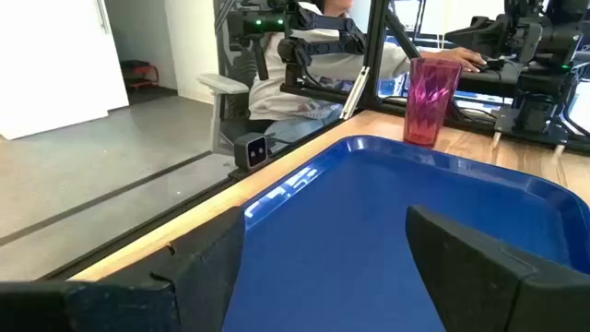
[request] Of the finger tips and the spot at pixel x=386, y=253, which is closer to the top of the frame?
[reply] the finger tips
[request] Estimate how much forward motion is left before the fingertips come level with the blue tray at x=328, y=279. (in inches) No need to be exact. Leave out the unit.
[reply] 6
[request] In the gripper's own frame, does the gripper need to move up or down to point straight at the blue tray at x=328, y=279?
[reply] down
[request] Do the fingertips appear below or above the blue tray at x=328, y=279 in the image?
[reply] above
